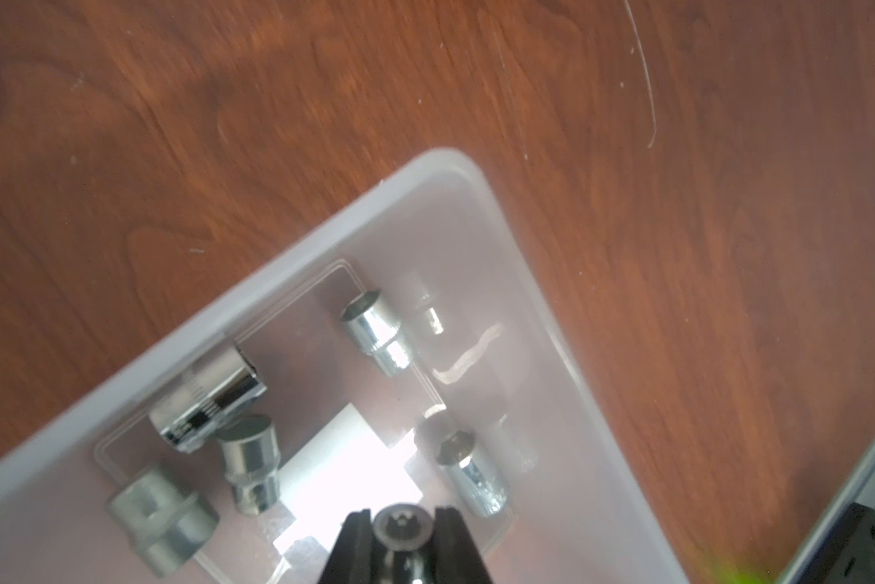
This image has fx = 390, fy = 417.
- Suppose the shiny steel socket at pixel [373, 325] is centered in the frame; which way should the camera turn to center the small metal socket at pixel [167, 518] instead, left or right?
A: left B: right
- A
- Hit the small metal socket at pixel [167, 518] from its left side, as seen in the image: would it move toward the picture's middle?
A: no B: yes
- B
